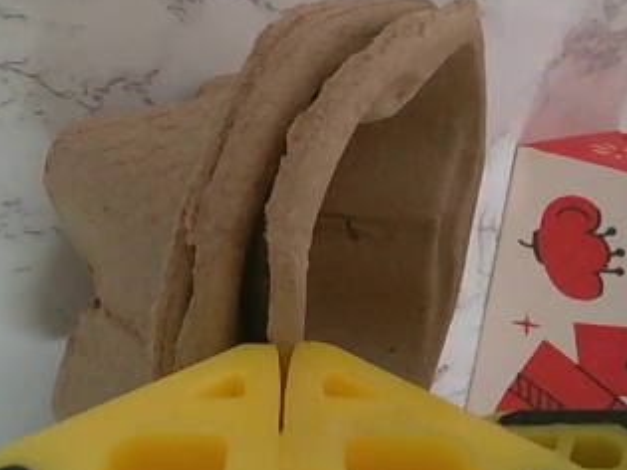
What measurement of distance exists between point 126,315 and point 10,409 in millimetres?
37

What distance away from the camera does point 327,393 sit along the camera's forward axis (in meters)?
0.08

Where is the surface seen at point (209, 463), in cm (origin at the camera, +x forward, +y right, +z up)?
(7.3, -0.9, -2.0)

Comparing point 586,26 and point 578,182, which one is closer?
point 578,182

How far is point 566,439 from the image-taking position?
167 millimetres

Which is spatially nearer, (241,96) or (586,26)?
(241,96)

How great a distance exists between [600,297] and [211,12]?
19.0cm

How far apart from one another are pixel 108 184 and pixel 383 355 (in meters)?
0.08

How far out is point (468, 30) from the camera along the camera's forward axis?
127 mm

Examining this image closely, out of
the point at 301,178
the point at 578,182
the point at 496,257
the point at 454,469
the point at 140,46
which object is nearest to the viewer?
the point at 454,469

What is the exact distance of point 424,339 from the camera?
180 millimetres

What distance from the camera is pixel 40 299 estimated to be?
0.15 meters

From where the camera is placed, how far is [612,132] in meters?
0.35

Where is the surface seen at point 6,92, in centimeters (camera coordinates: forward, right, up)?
(13.4, -5.4, 2.5)

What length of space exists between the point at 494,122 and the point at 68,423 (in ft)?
0.75

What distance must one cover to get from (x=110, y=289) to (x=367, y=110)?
0.204 feet

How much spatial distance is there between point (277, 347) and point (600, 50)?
283mm

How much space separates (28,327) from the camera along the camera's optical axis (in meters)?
0.15

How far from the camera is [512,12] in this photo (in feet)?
0.87

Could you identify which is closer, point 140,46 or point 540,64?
point 140,46

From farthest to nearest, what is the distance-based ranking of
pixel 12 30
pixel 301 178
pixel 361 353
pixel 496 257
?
pixel 496 257, pixel 361 353, pixel 12 30, pixel 301 178

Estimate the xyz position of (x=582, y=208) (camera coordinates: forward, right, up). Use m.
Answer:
(0.286, 0.097, 0.010)

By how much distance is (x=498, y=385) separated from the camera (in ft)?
1.05
